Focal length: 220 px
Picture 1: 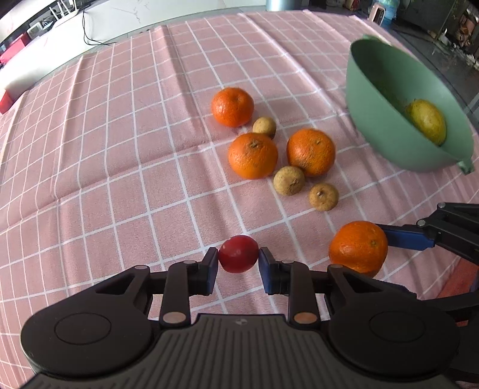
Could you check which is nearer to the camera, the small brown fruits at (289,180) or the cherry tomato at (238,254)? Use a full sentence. Looking at the small brown fruits at (289,180) and the cherry tomato at (238,254), the camera sits closer to the cherry tomato.
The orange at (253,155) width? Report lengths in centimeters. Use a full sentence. From the image, the width of the orange at (253,155) is estimated at 4.4 cm.
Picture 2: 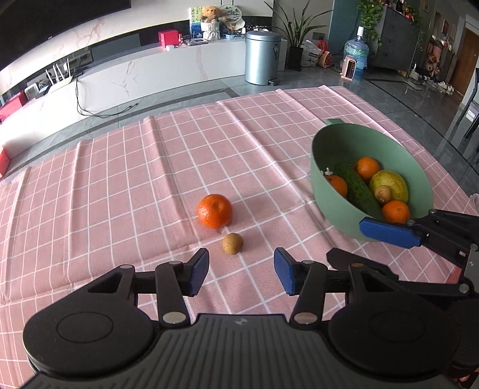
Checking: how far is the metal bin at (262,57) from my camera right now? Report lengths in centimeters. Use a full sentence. The depth at the metal bin at (262,57) is 130.9 cm.
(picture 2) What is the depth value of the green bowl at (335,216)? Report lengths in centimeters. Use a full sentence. The camera's distance to the green bowl at (335,216) comes out to 24.5 cm.
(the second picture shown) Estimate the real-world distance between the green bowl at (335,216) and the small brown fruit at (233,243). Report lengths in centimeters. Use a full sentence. The green bowl at (335,216) and the small brown fruit at (233,243) are 12.4 cm apart.
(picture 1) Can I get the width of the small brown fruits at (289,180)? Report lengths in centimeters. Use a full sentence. The width across the small brown fruits at (289,180) works out to 2.9 cm.
